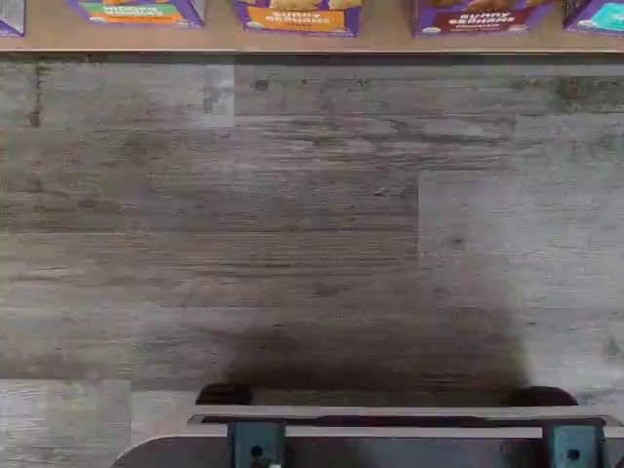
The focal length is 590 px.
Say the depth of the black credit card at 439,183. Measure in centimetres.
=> I'd need a view that shows the black credit card, and this one doesn't.
